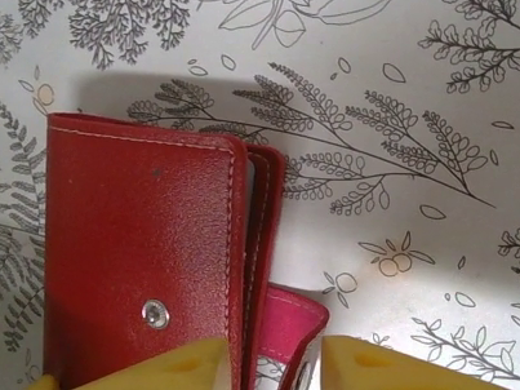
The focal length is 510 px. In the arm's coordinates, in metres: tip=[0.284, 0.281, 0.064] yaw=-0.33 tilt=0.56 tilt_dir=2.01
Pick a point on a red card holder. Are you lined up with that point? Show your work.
Red card holder: pixel (160, 231)
Going straight down, the gripper lands at: (346, 287)
Offset right in the picture ≈ -0.045 m
Offset up in the picture ≈ 0.016 m
Picture right, in the arm's axes = (cos(yaw), sin(yaw)) = (cos(-0.33), sin(-0.33)) = (0.946, -0.324)
Picture up, in the arm's axes = (-sin(yaw), cos(yaw)) = (0.324, 0.946)
Move = offset right × picture right + offset up × picture up = -0.045 × (0.946, -0.324) + 0.016 × (0.324, 0.946) = (-0.037, 0.030) m
Goal = tip + move = (0.284, 0.281) + (-0.037, 0.030) = (0.247, 0.311) m
Length of the move = √((-0.037)² + 0.030²) = 0.048 m
Lined up (within 0.02 m)? 0.048 ≥ 0.02, so no
